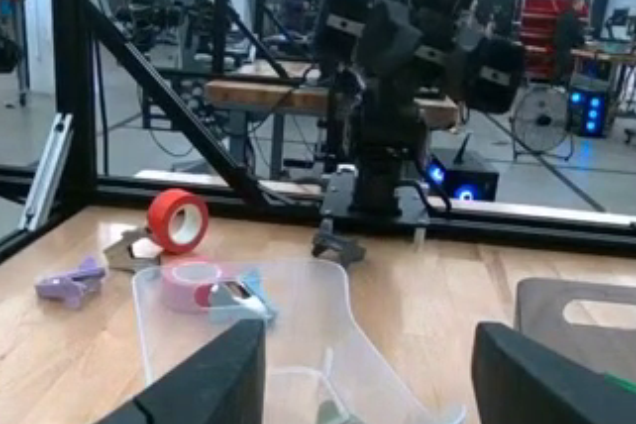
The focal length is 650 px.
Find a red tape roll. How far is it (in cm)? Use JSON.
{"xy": [175, 212], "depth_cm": 64.5}
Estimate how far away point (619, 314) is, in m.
0.453
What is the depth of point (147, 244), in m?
0.642
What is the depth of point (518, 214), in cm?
82.1
